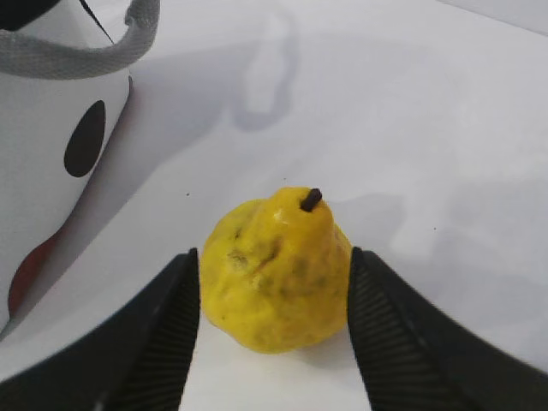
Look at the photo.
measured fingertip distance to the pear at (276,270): 1.3 in
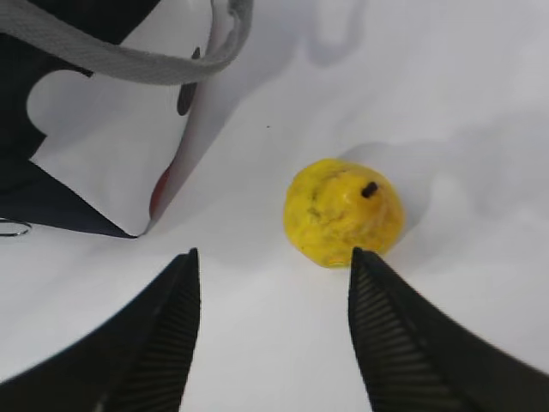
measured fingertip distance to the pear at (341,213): 4.3 in
